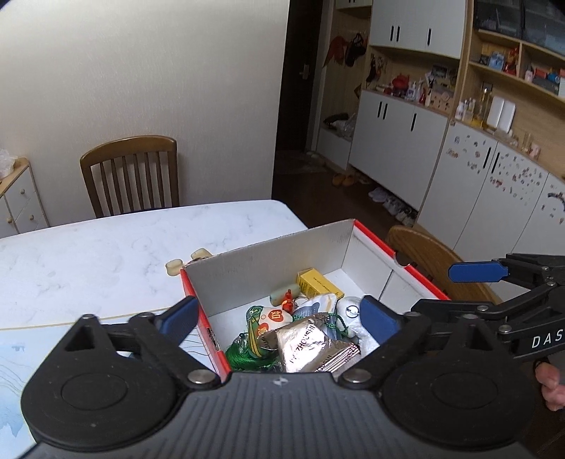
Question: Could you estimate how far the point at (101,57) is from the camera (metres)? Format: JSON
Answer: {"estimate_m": 0.73}

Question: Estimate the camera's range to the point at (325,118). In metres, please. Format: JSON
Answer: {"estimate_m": 2.87}

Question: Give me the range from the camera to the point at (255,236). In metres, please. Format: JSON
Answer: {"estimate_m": 0.54}

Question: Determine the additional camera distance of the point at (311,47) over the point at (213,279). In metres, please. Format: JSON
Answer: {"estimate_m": 2.12}

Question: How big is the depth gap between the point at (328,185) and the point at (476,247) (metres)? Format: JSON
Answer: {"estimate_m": 1.11}

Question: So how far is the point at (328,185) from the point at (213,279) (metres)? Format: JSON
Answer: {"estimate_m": 2.37}

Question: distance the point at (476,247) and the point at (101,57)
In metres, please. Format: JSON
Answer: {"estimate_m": 2.38}

